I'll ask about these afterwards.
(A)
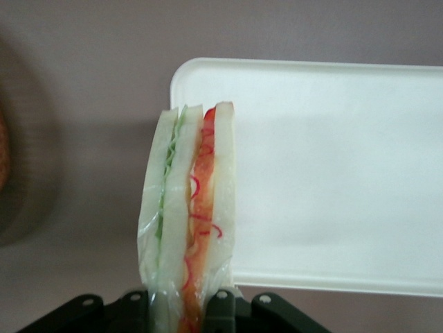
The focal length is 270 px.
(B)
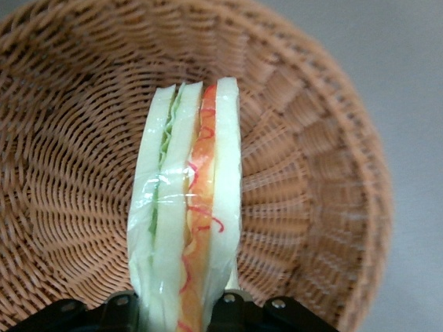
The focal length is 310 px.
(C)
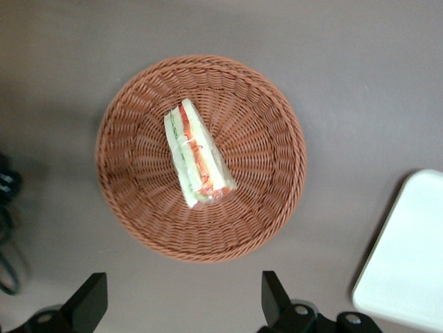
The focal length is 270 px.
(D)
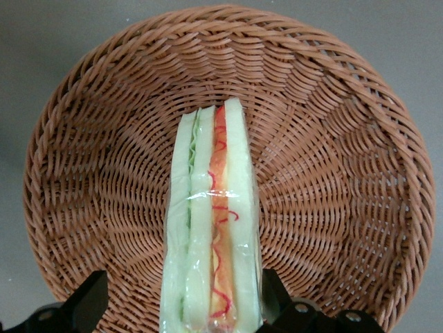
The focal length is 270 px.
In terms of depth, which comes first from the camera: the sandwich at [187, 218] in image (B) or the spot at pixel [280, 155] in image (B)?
the sandwich at [187, 218] in image (B)
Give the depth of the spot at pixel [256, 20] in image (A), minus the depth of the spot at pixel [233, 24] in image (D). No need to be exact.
120 millimeters
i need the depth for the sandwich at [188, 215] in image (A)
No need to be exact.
125 millimeters
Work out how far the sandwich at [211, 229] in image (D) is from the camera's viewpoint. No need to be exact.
141 millimeters
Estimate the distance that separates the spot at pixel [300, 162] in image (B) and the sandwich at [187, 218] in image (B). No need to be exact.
119 millimeters
